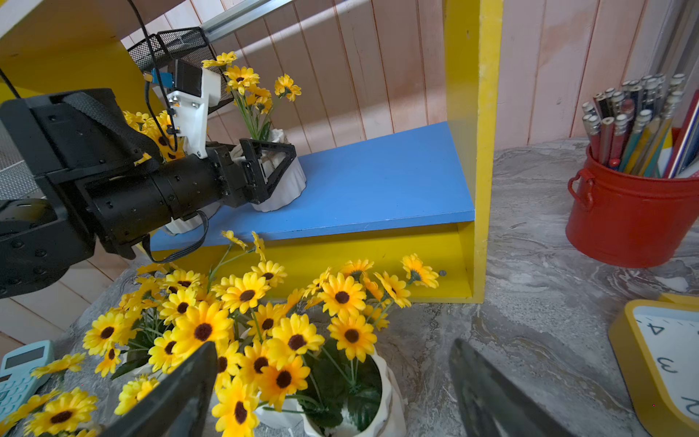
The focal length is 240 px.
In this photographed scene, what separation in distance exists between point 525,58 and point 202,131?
535 mm

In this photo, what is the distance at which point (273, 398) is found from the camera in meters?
0.171

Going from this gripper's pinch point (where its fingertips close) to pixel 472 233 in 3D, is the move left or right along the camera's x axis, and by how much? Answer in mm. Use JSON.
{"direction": "right", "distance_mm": 141}

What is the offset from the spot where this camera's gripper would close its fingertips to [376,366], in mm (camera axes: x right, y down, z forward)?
(37, 78, 128)

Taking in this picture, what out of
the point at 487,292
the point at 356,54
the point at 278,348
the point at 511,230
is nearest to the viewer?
the point at 278,348

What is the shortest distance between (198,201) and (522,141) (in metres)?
0.603

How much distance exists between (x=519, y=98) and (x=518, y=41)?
0.092 m

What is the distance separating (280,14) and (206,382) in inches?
23.32

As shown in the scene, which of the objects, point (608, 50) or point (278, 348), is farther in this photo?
point (608, 50)

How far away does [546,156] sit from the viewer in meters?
0.463

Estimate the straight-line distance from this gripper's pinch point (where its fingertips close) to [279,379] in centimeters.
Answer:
11.3

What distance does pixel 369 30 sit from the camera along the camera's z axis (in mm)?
466

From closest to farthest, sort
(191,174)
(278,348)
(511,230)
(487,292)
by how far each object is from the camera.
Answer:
(278,348) < (191,174) < (487,292) < (511,230)

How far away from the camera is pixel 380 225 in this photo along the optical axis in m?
0.269

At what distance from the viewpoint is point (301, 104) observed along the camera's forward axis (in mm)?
585

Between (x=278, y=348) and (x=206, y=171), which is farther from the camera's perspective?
(x=206, y=171)

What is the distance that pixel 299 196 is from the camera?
0.360 meters

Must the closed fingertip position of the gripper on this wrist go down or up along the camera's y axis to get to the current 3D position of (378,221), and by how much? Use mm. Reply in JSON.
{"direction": "up", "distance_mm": 45}

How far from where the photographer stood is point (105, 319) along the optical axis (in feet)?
0.878

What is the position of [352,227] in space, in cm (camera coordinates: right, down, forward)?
(1.9, 1.2, 28.1)

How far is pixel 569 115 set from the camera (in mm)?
462

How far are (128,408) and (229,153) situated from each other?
23.3cm

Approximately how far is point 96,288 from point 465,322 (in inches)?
36.53

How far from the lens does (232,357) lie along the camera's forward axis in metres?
0.177

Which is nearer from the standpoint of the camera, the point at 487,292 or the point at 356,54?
the point at 487,292

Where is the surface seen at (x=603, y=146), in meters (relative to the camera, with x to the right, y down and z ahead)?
(0.260, -0.062, 0.236)

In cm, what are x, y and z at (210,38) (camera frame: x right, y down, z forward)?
(-25.7, -34.3, 50.6)
